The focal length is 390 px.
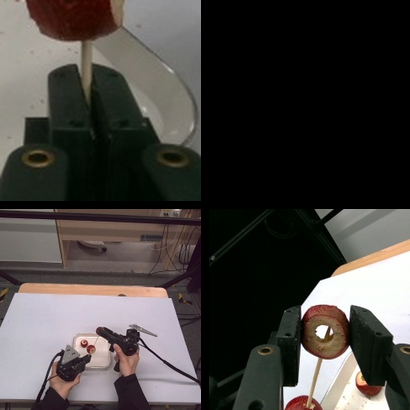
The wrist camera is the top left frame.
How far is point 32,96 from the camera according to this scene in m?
0.175

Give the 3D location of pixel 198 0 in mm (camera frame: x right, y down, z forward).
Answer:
(64, -66, 264)

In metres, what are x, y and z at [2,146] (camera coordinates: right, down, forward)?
(-0.040, 0.019, 0.155)

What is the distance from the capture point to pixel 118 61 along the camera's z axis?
0.655ft

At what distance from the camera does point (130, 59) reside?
196 mm

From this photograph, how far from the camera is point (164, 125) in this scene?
185 millimetres

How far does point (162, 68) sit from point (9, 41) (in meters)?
0.076

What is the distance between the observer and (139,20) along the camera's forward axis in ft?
0.773

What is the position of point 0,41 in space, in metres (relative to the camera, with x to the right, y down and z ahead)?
(-0.051, -0.030, 0.190)

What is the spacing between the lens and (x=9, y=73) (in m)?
0.179

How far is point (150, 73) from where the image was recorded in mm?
191

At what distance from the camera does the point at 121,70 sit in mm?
199

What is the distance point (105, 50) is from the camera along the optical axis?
202mm
